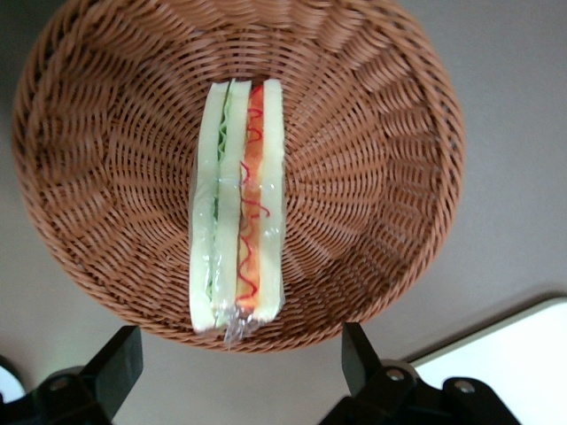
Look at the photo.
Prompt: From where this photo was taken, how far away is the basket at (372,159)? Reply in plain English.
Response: In this image, the depth of the basket at (372,159) is roughly 0.264 m.

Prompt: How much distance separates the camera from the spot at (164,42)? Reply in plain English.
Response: Along the camera's viewing axis, the spot at (164,42) is 0.215 m out.

